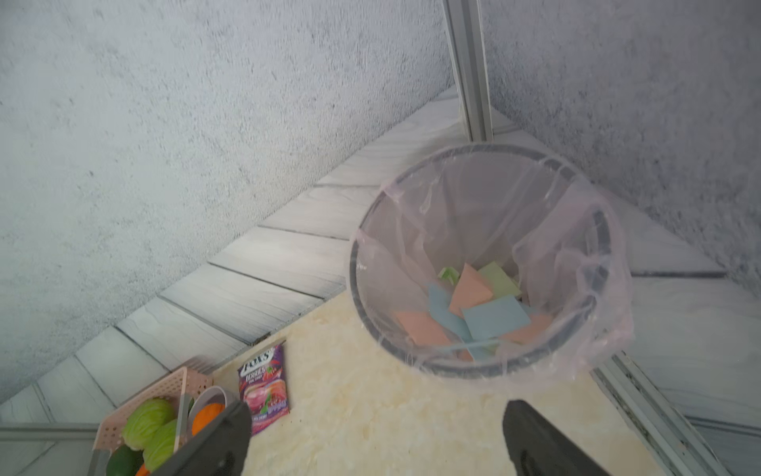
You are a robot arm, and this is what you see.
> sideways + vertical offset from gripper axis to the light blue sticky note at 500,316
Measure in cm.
15.6 cm right, 13.6 cm down
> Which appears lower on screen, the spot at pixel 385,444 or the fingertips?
the spot at pixel 385,444
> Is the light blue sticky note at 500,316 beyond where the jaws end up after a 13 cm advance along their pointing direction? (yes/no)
yes
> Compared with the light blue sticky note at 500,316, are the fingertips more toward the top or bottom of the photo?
bottom
